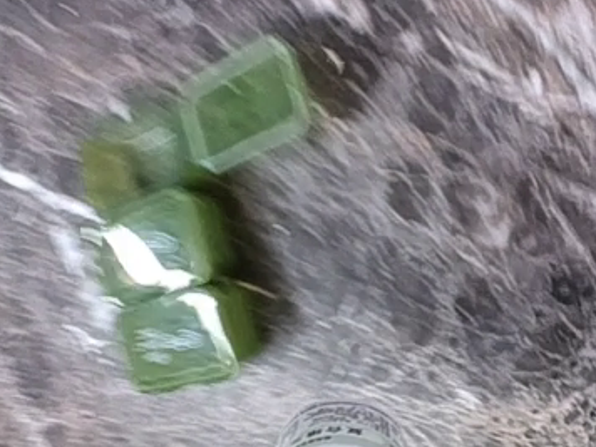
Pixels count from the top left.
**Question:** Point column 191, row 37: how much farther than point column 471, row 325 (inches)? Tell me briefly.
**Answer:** Something like 1.1 in.

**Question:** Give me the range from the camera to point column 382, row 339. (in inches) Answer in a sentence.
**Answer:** The depth is 6.8 in.

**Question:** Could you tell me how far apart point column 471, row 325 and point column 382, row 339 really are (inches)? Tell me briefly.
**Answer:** Approximately 1.1 in.

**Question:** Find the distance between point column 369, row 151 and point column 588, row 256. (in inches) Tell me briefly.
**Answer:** Estimated: 2.9 in.

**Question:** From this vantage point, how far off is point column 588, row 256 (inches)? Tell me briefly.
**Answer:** Approximately 6.0 in.

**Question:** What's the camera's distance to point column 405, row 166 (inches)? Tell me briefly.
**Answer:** Somewhere near 6.7 in.

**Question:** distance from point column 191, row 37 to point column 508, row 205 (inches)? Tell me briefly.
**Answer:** About 4.7 in apart.

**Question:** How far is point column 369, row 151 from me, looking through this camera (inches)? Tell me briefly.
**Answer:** About 6.8 in from the camera.

